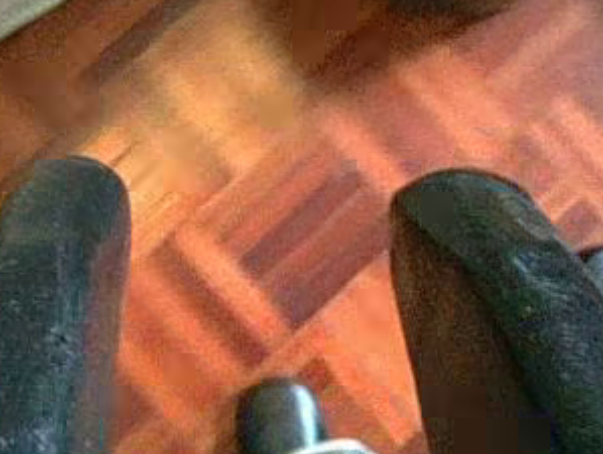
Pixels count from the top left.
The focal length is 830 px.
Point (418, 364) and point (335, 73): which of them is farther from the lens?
Looks like point (335, 73).
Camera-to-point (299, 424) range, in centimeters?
It's 60.3 centimetres away.
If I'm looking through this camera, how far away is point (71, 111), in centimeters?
Somewhere near 61.5 centimetres.
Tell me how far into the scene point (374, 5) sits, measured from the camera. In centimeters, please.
That's 63.5 centimetres.
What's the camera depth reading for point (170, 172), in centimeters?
It's 62.7 centimetres away.
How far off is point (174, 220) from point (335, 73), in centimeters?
I get 17.0 centimetres.
